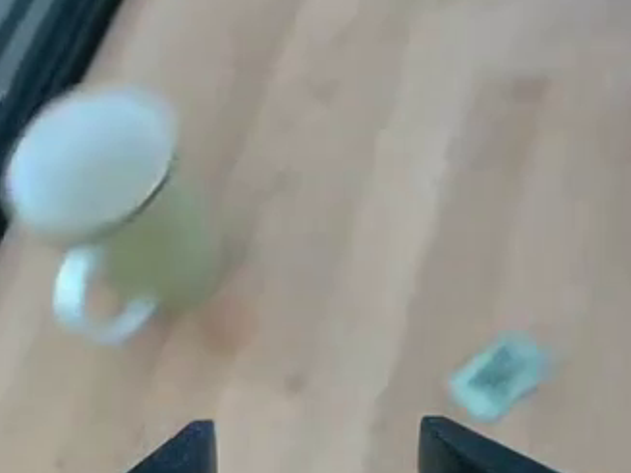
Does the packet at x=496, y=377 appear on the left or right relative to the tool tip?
Right.
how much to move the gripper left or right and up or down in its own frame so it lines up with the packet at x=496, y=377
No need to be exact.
Right by 5in, down by 4in.
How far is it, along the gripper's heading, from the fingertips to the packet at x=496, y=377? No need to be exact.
Roughly 9in.
